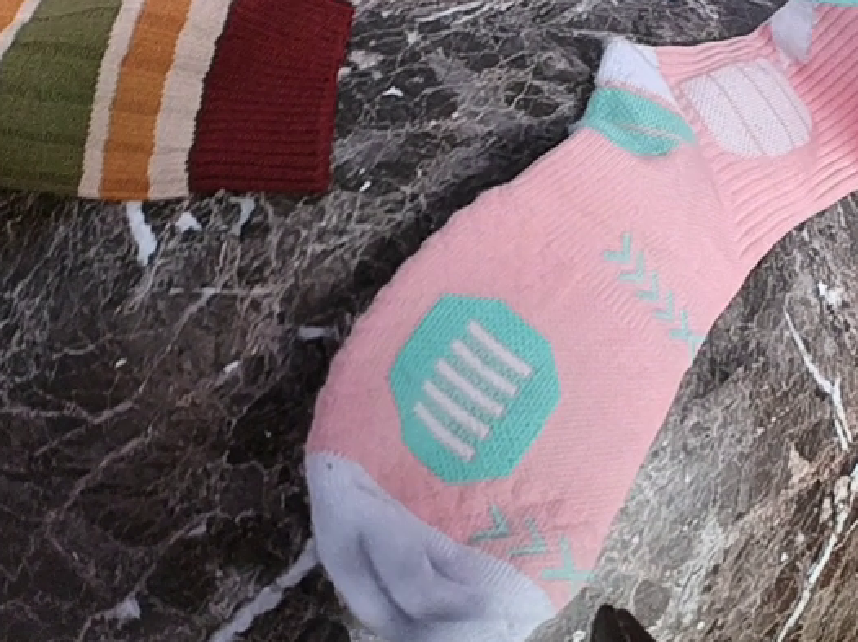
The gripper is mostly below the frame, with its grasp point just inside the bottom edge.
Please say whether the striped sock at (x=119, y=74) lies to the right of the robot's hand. No.
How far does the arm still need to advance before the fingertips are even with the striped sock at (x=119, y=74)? 8.0 centimetres.
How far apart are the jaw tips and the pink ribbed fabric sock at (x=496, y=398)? 6.5 centimetres.
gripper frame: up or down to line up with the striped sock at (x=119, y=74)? Up.
